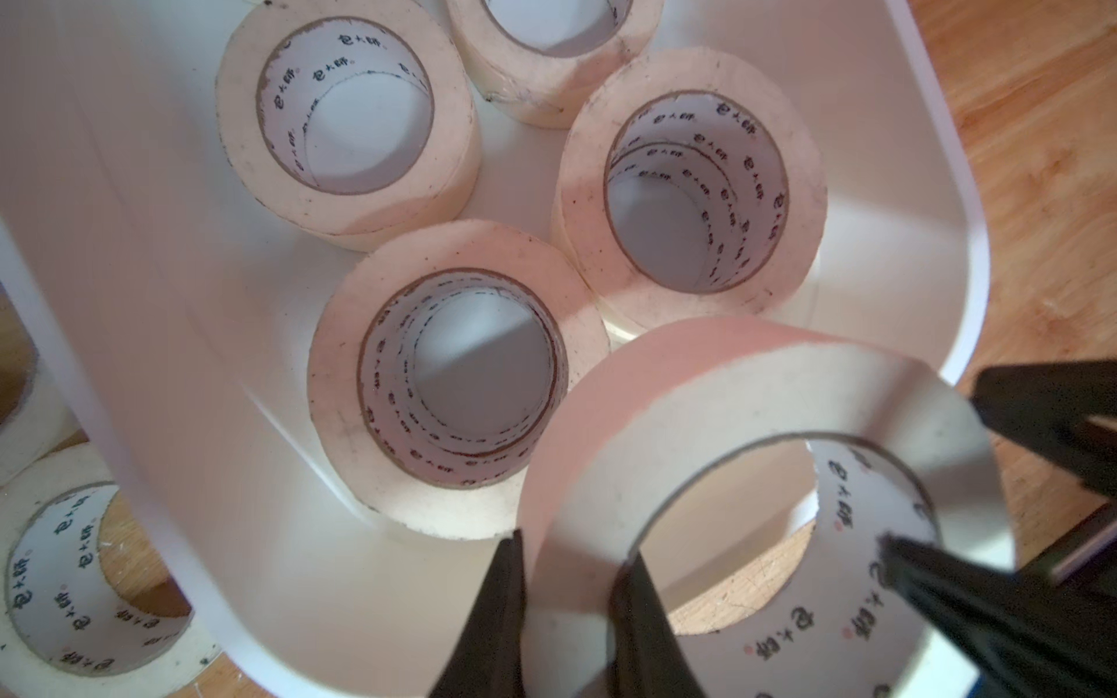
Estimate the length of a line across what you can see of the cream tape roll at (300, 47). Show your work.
Real span ≈ 11.8 cm
Opposite edges: (219, 125), (478, 125)
Span in pixels = 478 − 219 = 259 px
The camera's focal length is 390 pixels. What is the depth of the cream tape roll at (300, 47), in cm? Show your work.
Distance = focal length × real span / span in pixels = 390 × 11.8 / 259 = 17.8 cm
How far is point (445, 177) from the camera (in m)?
0.190
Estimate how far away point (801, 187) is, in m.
0.170
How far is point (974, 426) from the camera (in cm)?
7.5
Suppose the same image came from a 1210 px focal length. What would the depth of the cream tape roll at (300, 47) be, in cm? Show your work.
Distance = focal length × real span / span in pixels = 1210 × 11.8 / 259 = 55.1 cm
